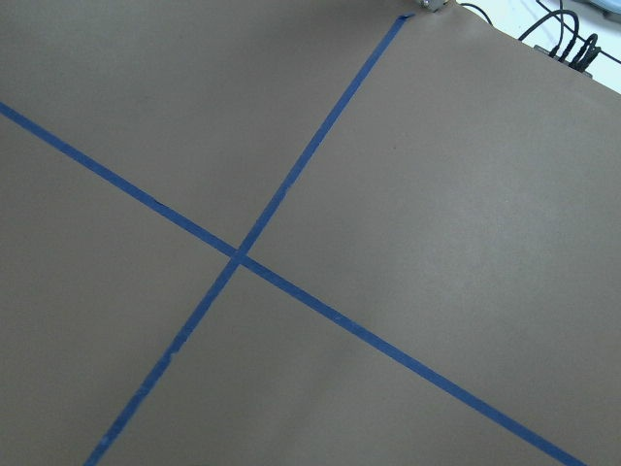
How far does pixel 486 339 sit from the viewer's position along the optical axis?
0.414 m

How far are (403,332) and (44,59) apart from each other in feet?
1.514

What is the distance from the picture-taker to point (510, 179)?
471 mm

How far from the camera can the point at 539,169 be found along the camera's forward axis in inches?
18.84

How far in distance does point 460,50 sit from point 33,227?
1.603 ft

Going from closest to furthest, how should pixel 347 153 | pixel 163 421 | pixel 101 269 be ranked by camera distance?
1. pixel 163 421
2. pixel 101 269
3. pixel 347 153

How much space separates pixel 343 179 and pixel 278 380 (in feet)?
0.666

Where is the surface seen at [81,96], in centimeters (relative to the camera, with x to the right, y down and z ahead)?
(-23.8, -13.9, 46.1)

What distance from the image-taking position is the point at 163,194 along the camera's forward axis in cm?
43.4

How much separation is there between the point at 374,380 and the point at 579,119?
373mm

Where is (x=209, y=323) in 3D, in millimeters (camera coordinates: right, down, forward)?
(-91, 82, 398)

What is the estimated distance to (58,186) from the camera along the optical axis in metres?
0.428

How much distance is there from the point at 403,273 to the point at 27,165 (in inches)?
14.80

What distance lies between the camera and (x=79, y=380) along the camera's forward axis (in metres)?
0.373

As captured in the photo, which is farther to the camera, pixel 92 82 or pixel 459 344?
pixel 92 82

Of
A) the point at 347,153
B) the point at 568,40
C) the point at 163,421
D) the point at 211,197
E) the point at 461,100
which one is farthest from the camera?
the point at 568,40

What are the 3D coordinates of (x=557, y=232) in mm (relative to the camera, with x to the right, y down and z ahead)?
(250, 1, 456)

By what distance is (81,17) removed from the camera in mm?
494

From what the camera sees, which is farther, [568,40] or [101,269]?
[568,40]

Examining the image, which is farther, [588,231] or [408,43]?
[408,43]

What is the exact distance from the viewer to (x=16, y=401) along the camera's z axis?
1.194 feet

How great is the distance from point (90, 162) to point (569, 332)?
0.487m

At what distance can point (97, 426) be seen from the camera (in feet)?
1.191
